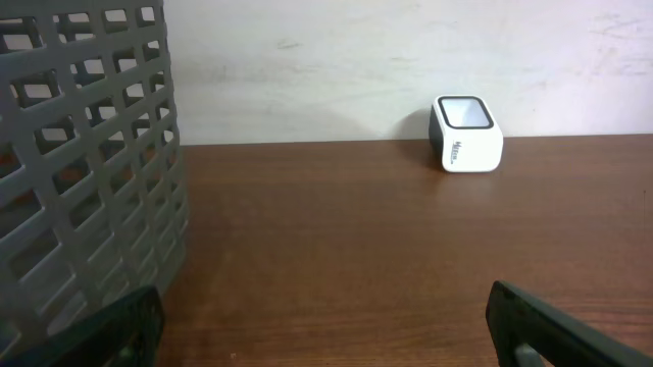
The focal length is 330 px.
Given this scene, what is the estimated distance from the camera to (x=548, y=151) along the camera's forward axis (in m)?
0.581

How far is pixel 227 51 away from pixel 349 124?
0.803ft

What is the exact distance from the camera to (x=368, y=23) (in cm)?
53.0

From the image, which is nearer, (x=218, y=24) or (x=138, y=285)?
(x=138, y=285)

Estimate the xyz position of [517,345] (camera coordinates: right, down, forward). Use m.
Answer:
(0.048, 0.041, 0.083)

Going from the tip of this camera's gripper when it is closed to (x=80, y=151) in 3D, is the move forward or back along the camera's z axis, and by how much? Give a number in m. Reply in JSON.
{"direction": "forward", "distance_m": 0.085}

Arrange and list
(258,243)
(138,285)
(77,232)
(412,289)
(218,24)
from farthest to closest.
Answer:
(218,24)
(258,243)
(412,289)
(138,285)
(77,232)

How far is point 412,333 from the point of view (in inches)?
10.86

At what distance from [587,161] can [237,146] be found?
600 millimetres

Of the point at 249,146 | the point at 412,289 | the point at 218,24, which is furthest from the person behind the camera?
the point at 249,146

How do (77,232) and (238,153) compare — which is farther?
(238,153)

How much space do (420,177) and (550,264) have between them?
205mm

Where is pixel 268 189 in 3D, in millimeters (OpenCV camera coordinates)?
(-84, 7, 477)

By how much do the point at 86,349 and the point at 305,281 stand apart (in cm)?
26.9

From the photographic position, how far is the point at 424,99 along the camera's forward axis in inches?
23.34

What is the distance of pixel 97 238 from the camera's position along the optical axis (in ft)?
0.685

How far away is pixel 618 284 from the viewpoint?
32.0cm

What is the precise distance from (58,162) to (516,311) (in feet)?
0.675

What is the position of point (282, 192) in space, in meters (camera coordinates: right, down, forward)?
(-0.064, 0.011, 0.469)

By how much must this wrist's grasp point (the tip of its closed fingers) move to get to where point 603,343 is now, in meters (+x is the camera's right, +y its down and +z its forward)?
(0.052, -0.004, -0.034)

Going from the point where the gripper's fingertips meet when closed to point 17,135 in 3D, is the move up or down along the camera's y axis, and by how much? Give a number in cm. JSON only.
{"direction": "up", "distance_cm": 5.5}

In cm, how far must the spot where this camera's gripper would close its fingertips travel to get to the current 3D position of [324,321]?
21.0

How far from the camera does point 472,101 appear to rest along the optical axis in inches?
21.35

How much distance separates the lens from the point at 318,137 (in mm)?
629

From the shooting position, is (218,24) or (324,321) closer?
(324,321)

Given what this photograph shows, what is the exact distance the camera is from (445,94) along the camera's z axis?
0.589m

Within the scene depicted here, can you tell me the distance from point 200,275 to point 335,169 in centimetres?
26.4
